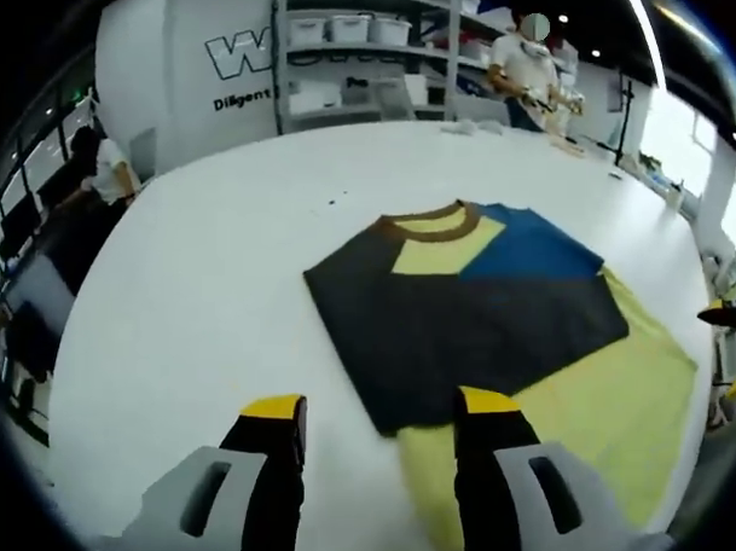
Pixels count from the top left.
### Check whether the distance from the camera to the white table at (204,301) exceeds 0.34 m.
a) No
b) Yes
a) No

### What distance separates pixel (519,383) from the camera?
a) 0.073 m
b) 0.286 m
c) 0.037 m
d) 0.144 m
d) 0.144 m

### how about pixel (243,140), is it farther than 3 m from the camera
a) Yes
b) No
b) No

### please estimate depth for pixel (318,425)
a) 0.631 m
b) 0.064 m
c) 0.137 m
d) 0.294 m
c) 0.137 m

### What distance separates pixel (173,225) from the camera?
a) 0.161 m
b) 0.078 m
c) 0.332 m
d) 0.038 m
c) 0.332 m

### Pixel (311,93) is how far from the camera?
a) 3.296 m
b) 1.517 m
b) 1.517 m

### How far is pixel (358,228) from where the picture was taken?
a) 0.034 m
b) 0.141 m
c) 0.290 m
d) 0.069 m
c) 0.290 m

